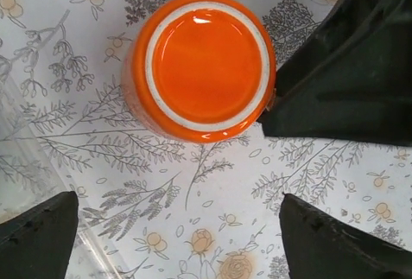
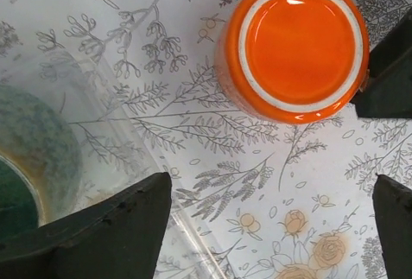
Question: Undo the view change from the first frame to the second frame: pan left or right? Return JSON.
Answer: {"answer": "right"}

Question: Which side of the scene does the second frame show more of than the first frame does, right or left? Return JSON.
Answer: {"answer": "left"}

